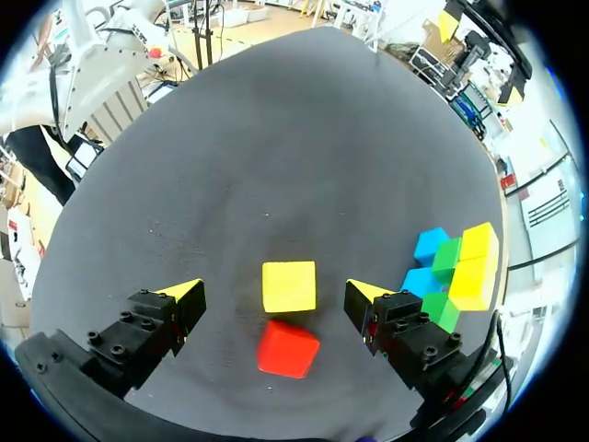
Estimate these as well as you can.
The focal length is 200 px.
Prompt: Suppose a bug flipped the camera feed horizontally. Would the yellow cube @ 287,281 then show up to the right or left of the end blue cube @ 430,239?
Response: right

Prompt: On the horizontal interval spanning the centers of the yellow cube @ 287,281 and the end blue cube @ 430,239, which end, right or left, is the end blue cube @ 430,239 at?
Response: right

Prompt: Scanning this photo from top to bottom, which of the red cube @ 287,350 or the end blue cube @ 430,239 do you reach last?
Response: the red cube

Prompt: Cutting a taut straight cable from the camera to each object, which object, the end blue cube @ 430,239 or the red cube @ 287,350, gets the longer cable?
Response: the end blue cube

